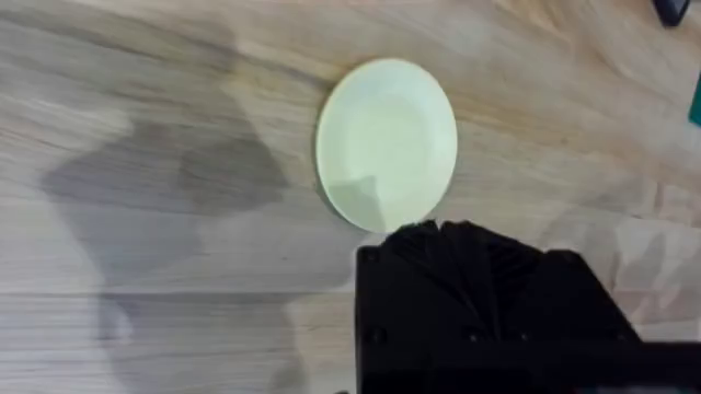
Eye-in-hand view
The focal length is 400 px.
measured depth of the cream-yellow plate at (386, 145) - 27.4 cm.
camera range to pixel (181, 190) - 21.7 cm.
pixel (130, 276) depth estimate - 21.2 cm.
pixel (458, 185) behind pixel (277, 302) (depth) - 6.1 cm.
